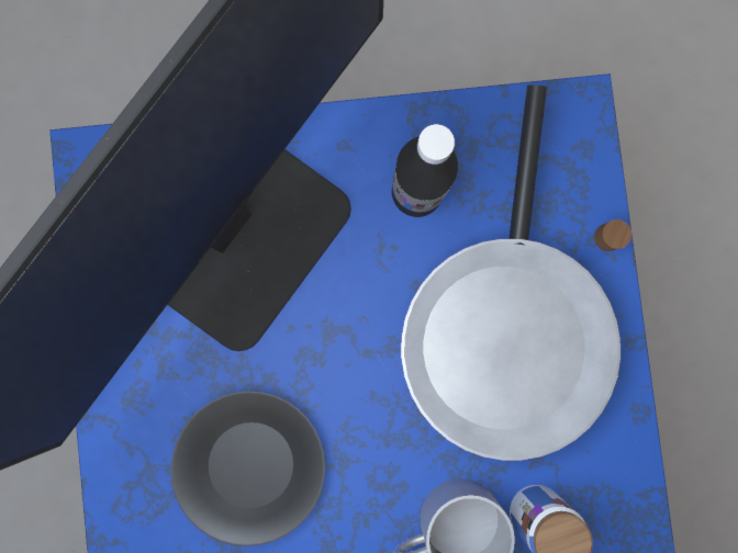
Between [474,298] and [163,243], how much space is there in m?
0.381

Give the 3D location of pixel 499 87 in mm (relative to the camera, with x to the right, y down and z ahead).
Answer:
(153, -222, 849)

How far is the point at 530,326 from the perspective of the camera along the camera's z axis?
0.827m

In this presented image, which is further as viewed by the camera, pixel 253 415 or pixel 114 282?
pixel 253 415

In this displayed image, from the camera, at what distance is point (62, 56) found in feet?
5.450

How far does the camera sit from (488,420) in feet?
2.691

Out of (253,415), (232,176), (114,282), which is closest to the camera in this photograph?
(114,282)

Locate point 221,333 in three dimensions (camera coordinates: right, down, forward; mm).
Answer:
(-164, 63, 820)

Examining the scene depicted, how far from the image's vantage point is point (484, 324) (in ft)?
2.713

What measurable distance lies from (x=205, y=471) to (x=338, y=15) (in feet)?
1.659

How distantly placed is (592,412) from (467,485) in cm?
15.8

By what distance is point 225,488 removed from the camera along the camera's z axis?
0.815 metres

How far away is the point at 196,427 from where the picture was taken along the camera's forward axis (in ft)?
2.641

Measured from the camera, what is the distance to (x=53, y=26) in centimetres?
166.5

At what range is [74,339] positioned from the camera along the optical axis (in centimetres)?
54.4

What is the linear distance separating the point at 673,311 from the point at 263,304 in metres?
1.146

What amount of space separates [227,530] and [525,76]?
1247 mm

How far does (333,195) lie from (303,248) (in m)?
0.069

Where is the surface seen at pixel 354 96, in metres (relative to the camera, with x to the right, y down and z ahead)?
(-0.033, -0.411, 1.658)

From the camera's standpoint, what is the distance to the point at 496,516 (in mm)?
813

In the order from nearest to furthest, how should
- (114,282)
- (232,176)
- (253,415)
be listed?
(114,282), (232,176), (253,415)

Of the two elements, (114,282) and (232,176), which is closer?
(114,282)
